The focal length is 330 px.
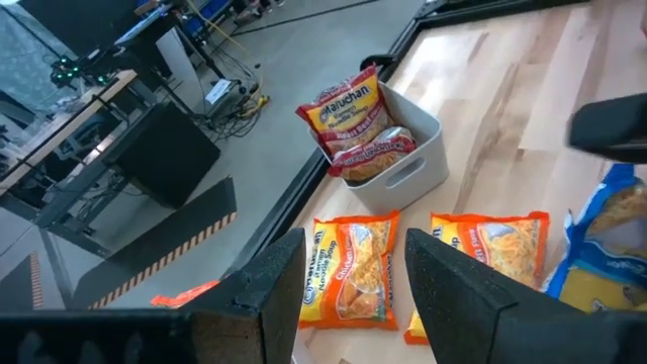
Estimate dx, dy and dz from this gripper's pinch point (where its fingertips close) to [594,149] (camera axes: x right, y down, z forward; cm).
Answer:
(14.7, -4.0, 8.0)

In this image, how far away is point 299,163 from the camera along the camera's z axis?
2.201 meters

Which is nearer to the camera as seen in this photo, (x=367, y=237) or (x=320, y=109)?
(x=367, y=237)

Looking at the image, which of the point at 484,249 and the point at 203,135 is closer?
the point at 484,249

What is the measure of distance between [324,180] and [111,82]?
8.838ft

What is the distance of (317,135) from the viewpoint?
500 mm

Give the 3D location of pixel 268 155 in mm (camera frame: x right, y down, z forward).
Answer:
(-434, -224, 2455)

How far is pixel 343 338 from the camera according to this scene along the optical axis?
365mm

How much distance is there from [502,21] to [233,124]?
2.792 metres

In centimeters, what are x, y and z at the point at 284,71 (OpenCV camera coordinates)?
(-42.8, -116.5, 334.9)

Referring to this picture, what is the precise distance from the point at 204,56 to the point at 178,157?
1.479 meters

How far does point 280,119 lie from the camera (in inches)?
107.23

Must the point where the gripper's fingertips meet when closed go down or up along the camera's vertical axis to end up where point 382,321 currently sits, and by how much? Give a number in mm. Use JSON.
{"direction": "down", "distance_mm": 123}

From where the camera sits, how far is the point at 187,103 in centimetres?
365.0

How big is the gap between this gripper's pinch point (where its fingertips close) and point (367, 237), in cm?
29.8

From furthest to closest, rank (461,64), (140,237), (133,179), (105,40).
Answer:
(105,40) → (140,237) → (133,179) → (461,64)

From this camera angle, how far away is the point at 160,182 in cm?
241.8

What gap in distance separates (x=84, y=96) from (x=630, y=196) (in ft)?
10.635

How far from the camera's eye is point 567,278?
7.92 inches

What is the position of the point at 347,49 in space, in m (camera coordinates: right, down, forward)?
(0.195, -1.269, 3.050)

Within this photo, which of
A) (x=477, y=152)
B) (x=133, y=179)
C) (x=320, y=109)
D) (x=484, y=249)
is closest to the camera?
(x=484, y=249)

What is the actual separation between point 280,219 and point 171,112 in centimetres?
231.9

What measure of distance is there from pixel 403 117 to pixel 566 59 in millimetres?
246

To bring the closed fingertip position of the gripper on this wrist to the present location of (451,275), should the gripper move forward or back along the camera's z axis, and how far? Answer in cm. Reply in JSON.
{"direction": "back", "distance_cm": 3.6}

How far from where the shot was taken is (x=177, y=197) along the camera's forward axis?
2.522 metres

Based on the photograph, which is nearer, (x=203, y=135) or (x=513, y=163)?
(x=513, y=163)

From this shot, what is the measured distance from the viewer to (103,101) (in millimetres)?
2399
